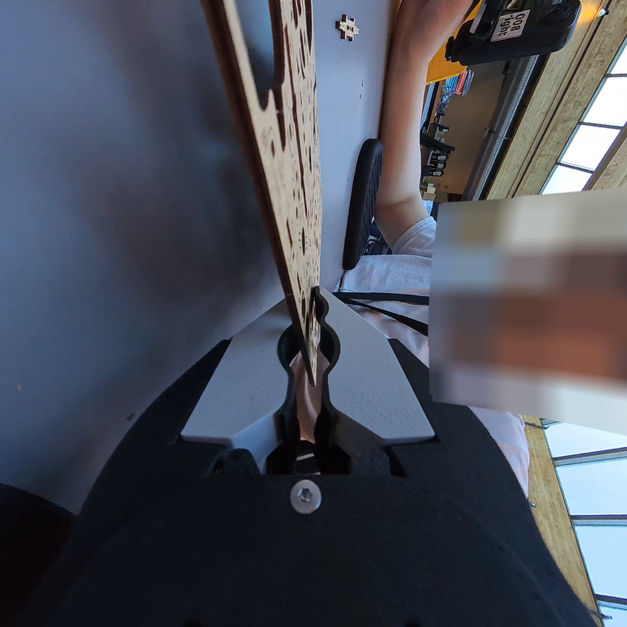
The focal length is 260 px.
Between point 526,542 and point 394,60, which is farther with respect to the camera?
point 394,60

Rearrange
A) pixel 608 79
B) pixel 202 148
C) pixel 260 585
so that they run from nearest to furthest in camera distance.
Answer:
pixel 260 585
pixel 202 148
pixel 608 79

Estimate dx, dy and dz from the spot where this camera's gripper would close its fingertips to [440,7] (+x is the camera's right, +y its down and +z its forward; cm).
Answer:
(14.0, -32.2, 13.6)

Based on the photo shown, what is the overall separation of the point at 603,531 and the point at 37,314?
5.676 m

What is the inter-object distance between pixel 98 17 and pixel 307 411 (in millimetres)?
334

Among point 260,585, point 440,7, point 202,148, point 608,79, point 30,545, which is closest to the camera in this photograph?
point 260,585

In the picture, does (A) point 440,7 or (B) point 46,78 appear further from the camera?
(A) point 440,7

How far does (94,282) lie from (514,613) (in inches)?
4.36

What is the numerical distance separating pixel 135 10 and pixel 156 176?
1.47 inches

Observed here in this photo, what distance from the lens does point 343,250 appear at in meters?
0.394

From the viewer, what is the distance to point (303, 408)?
335 millimetres

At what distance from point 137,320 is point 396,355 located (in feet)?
0.293

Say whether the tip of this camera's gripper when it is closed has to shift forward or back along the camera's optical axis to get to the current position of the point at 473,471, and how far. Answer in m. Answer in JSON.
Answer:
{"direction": "back", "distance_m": 0.095}

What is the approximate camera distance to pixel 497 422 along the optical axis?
0.290m

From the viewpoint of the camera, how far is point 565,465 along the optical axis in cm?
406.7

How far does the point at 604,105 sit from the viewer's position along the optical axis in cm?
468.8

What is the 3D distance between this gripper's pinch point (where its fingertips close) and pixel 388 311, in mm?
245

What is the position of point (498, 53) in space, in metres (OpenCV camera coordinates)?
(0.228, -0.320, 0.323)

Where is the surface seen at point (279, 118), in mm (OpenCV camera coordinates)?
(-8, -47, 63)

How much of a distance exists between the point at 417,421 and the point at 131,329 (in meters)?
0.094

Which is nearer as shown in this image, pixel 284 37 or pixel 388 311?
pixel 284 37

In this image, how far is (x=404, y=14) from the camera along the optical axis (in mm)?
311

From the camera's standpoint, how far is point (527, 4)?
0.303 m

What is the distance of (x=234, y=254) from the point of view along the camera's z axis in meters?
0.135

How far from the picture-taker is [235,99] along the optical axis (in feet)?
0.154

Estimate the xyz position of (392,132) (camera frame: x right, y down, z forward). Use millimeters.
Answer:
(122, -281, 408)

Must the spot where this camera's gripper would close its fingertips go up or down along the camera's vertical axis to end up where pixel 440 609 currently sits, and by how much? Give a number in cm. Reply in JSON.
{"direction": "down", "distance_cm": 5.7}
